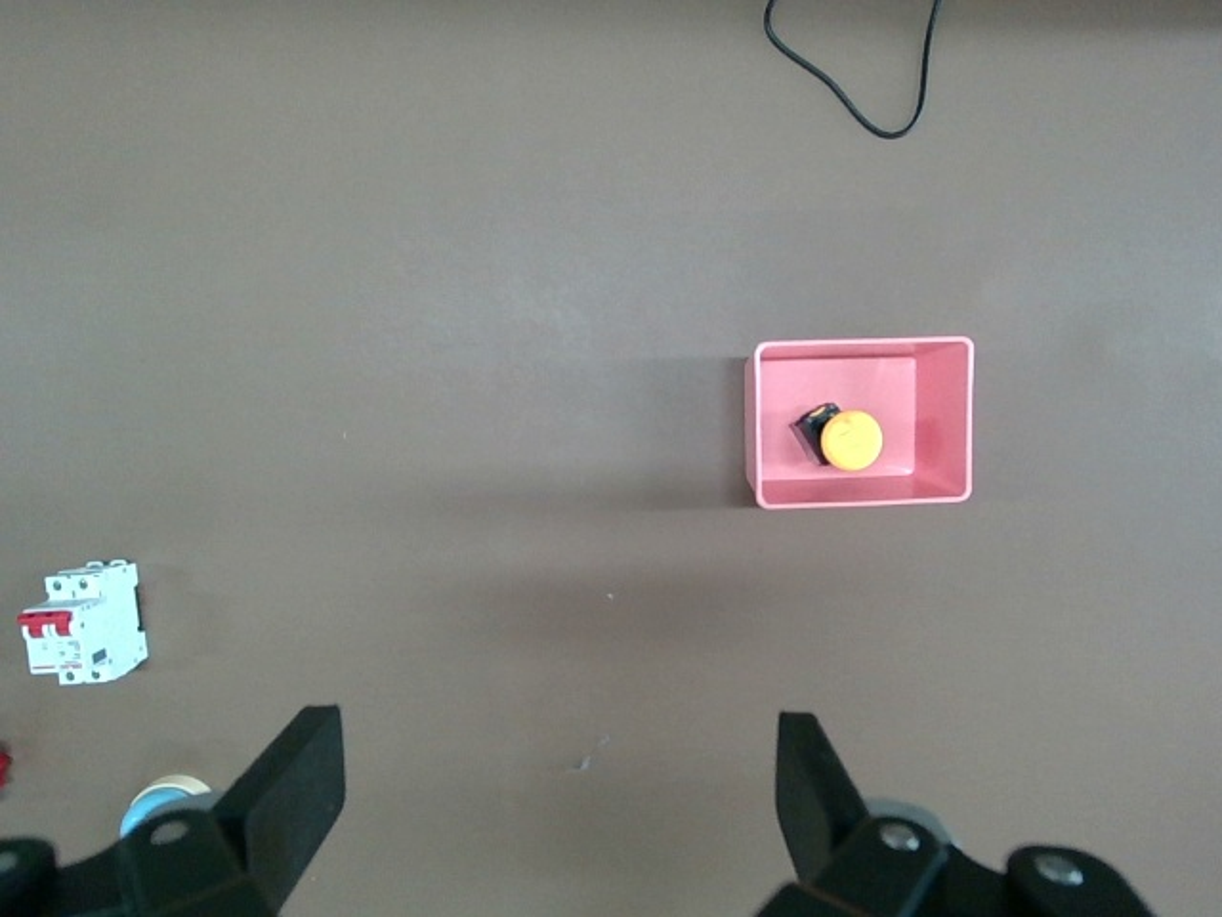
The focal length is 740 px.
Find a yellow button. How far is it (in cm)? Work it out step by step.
Pixel: (850, 440)
Edge pixels: (821, 441), (881, 441)
Apparent size = 881 - 821 = 60 px
Physical size ≈ 3.8 cm
Depth = focal length × physical size / apparent size = 740 × 3.8 / 60 = 46.9 cm
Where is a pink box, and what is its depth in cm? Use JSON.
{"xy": [909, 381], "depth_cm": 55.1}
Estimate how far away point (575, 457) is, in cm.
54.9
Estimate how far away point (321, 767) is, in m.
0.14
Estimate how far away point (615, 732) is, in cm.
57.0
